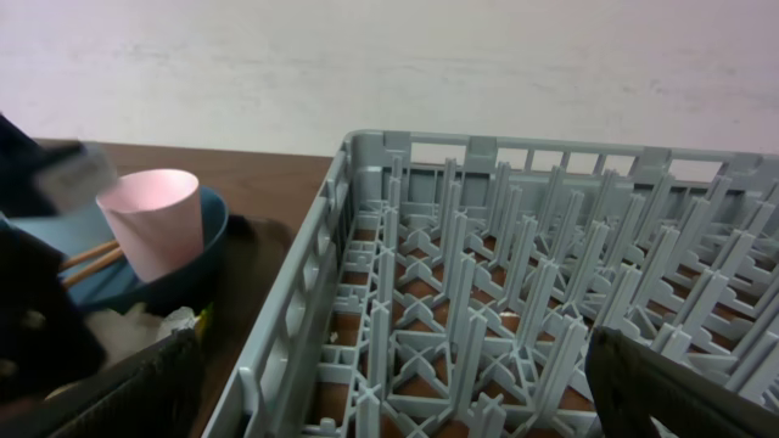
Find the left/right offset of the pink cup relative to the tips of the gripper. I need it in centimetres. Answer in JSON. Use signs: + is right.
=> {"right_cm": -17.9}
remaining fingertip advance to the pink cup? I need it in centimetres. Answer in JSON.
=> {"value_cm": 19.6}
